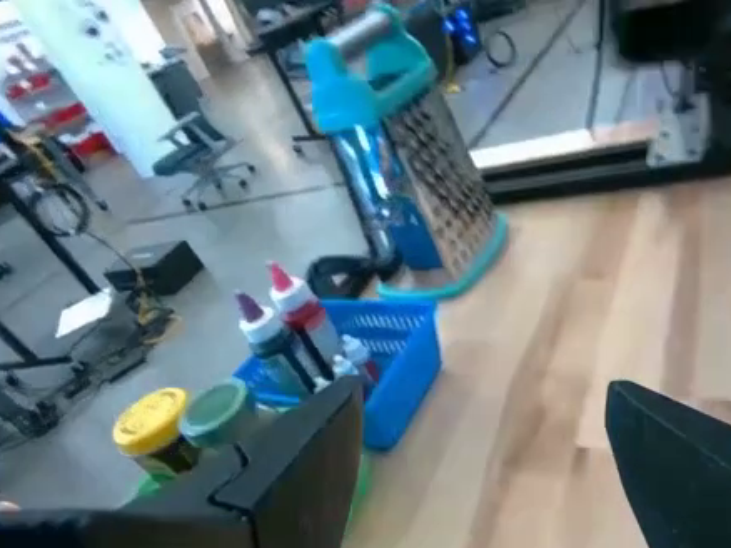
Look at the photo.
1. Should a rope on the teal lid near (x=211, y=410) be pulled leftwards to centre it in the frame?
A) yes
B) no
B) no
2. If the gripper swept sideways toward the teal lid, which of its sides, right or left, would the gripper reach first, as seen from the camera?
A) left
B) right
B) right
